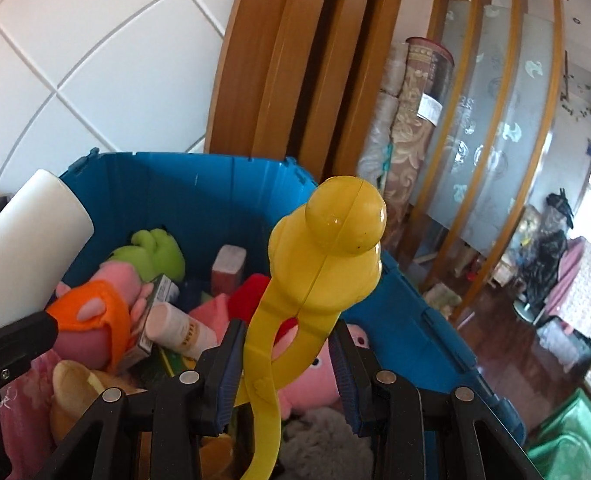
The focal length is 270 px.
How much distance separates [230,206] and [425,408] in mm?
511

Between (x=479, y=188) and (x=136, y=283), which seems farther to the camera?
(x=479, y=188)

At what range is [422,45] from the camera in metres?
0.71

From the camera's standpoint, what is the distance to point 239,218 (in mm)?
546

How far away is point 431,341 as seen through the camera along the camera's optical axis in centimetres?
17.8

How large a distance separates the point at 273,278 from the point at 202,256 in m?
0.48

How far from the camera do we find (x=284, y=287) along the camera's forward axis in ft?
0.35

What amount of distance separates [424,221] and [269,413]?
1.25 m

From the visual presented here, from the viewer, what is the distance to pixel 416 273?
4.132 feet

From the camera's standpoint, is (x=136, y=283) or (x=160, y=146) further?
(x=160, y=146)

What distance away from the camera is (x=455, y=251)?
106.2cm

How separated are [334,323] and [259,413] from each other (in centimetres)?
5.5

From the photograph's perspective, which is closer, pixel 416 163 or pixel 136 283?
pixel 136 283

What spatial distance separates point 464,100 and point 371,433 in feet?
4.22

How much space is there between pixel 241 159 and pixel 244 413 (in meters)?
0.43

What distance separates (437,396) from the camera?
67 millimetres

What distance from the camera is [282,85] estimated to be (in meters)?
0.58

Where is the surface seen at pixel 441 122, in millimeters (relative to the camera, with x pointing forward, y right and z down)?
(936, 617, -506)

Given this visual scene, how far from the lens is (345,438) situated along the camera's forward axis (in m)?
0.17

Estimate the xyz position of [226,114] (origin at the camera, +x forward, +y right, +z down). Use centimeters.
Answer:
(58.8, -16.5, -30.8)

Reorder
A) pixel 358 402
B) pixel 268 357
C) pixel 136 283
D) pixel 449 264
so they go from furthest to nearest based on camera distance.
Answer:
pixel 449 264
pixel 136 283
pixel 268 357
pixel 358 402

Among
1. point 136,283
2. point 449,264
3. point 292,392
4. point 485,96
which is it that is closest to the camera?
point 292,392

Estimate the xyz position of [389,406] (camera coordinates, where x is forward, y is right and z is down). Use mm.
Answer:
(62, 27, 46)
